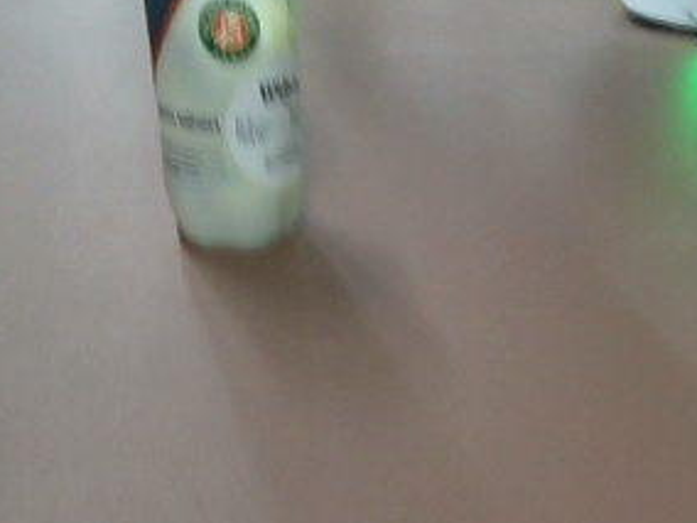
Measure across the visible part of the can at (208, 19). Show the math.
Physical size ≈ 6.9 cm
Opposite edges: (149, 22), (296, 16)
Apparent size = sqrt((296 - 149)^2 + (22 - 16)^2) = 147 px
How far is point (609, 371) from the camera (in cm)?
43.6
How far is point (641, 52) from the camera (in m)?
0.840
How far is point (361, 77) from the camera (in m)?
0.752
